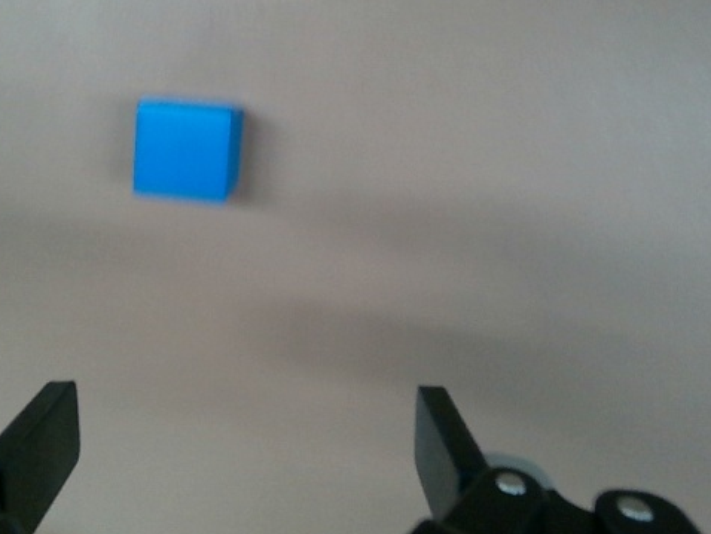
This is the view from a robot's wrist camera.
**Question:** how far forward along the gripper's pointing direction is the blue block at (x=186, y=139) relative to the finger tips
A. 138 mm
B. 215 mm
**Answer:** A. 138 mm

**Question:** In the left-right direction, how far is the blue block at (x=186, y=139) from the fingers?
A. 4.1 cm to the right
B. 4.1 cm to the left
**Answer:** B. 4.1 cm to the left

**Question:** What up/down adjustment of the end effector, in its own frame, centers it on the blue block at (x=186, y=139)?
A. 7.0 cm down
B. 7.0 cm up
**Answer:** B. 7.0 cm up

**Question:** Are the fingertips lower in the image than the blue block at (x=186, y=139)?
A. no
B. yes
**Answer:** B. yes

